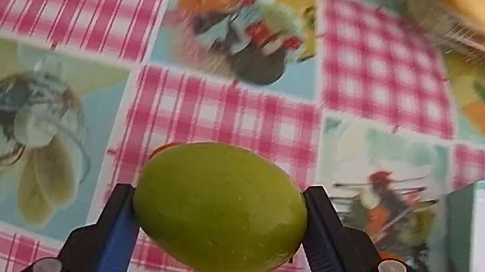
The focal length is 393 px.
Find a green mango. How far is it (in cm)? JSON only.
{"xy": [219, 209], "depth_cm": 9.1}
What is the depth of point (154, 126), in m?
0.234
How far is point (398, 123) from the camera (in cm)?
26.8
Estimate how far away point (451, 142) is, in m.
0.270
